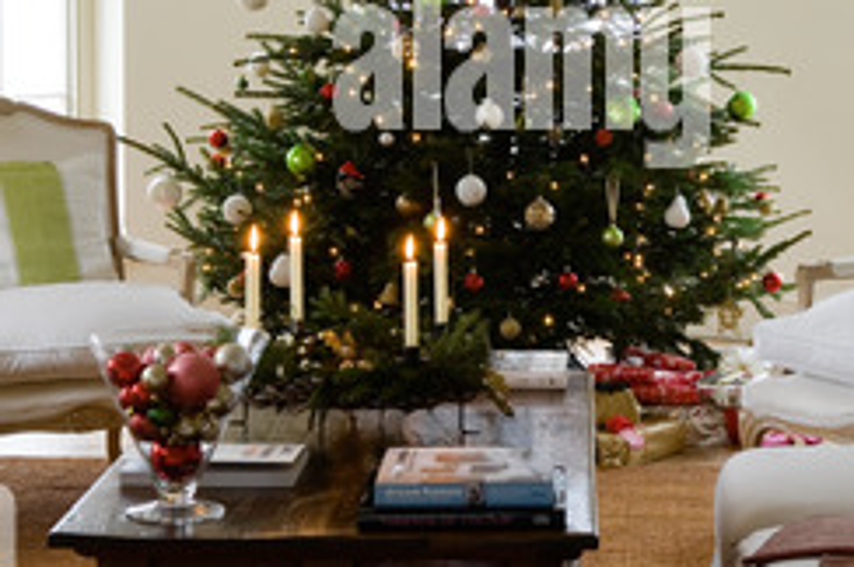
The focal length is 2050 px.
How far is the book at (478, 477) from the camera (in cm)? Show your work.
Opposite edges: (374, 477), (563, 477)
Actual span: about 30.0 cm
Span in pixels = 563 - 374 = 189 px
Distance from the camera = focal length * actual span / span in pixels = 2050 * 30.0 / 189 = 325.4 cm
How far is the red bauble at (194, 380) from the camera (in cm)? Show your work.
Opposite edges: (193, 348), (193, 413)
Actual span: about 10.3 cm
Span in pixels = 413 - 348 = 65 px
Distance from the camera = focal length * actual span / span in pixels = 2050 * 10.3 / 65 = 324.8 cm
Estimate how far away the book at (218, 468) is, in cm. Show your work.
Opposite edges: (115, 466), (305, 465)
Actual span: about 32.6 cm
Span in pixels = sqrt((305 - 115)^2 + (466 - 465)^2) = 190 px
Distance from the camera = focal length * actual span / span in pixels = 2050 * 32.6 / 190 = 351.7 cm
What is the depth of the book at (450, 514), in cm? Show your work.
Opposite edges: (360, 510), (565, 515)
Actual span: about 32.0 cm
Span in pixels = sqrt((565 - 360)^2 + (515 - 510)^2) = 205 px
Distance from the camera = focal length * actual span / span in pixels = 2050 * 32.0 / 205 = 320.0 cm
